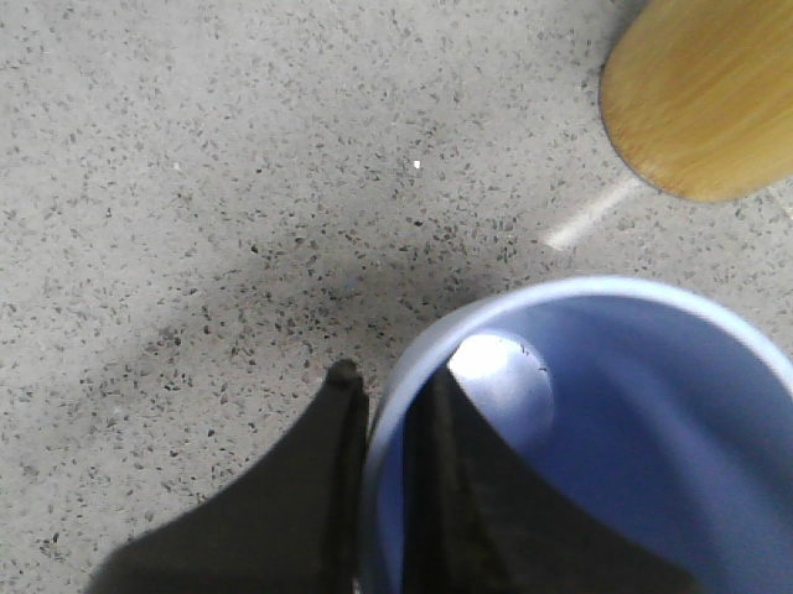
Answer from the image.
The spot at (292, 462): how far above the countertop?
13.6cm.

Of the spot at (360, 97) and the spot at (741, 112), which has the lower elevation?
The spot at (360, 97).

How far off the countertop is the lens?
22.1cm.

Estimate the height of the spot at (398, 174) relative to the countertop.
0.0cm.

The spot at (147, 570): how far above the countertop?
16.0cm.

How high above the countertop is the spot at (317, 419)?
12.2cm.

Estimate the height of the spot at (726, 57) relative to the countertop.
7.1cm.

